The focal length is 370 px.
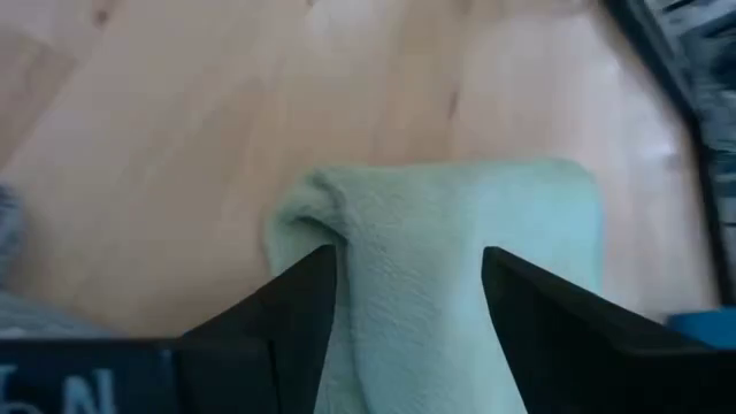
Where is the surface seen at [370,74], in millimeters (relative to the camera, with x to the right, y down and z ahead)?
(1, -58, 166)

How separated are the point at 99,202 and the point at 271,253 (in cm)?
4.8

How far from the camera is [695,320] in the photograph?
12.25 inches

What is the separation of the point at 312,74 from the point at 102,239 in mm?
91

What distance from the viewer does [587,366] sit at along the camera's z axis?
6.2cm

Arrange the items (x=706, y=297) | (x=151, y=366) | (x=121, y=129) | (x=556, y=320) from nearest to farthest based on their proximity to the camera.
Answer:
(x=151, y=366), (x=556, y=320), (x=121, y=129), (x=706, y=297)

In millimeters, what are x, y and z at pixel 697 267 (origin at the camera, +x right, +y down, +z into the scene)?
(384, 72, 434)

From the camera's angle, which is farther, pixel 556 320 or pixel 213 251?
pixel 213 251

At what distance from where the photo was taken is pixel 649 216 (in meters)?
0.367

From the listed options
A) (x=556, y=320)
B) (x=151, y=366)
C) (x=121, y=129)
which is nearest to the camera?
(x=151, y=366)

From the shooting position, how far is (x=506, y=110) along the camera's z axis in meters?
0.235

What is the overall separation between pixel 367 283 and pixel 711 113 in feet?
2.243

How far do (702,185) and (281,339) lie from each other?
0.658 m

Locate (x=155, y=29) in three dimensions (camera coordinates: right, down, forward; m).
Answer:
(-0.065, -0.053, 0.112)

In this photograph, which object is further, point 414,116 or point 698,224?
point 698,224

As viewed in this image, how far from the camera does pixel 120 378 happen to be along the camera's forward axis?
0.037 m

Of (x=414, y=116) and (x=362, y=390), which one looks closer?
(x=362, y=390)

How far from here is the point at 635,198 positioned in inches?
13.84

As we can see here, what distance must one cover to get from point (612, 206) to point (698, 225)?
27.2cm

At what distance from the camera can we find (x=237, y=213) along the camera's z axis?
0.116 meters

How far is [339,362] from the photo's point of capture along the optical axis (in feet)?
0.392

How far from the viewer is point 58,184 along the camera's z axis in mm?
91
